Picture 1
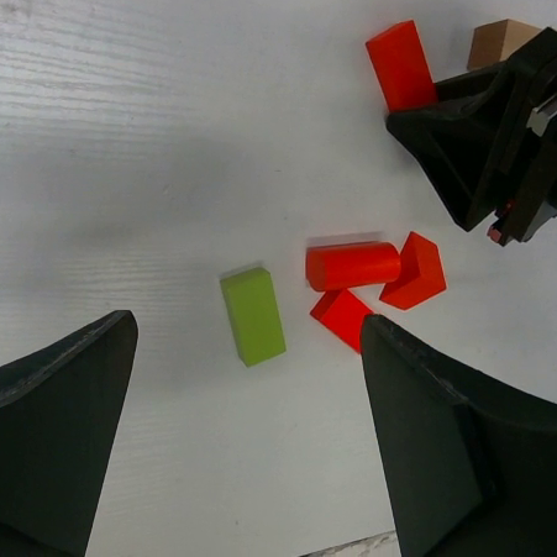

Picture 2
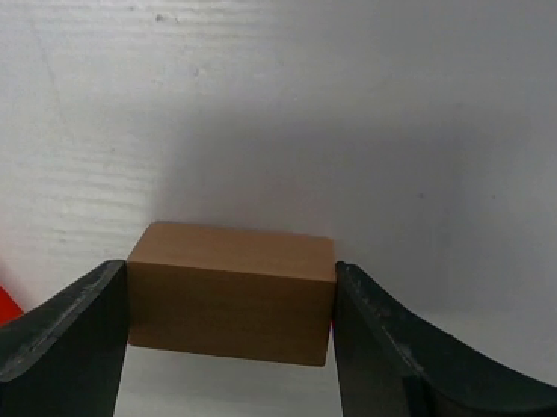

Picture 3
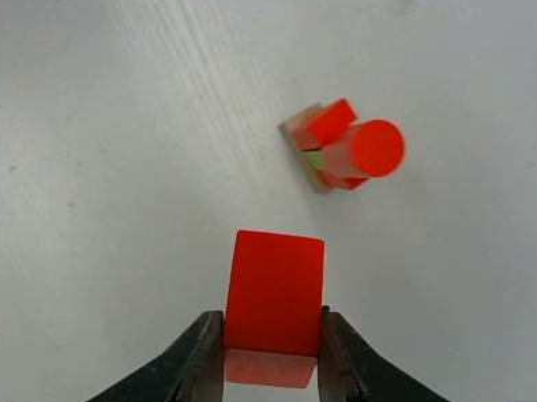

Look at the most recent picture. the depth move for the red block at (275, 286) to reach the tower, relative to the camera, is farther
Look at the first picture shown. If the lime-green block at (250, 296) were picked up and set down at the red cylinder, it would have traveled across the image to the right.
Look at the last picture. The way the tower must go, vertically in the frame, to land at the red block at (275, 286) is down.
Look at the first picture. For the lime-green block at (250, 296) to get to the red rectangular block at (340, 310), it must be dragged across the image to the right.
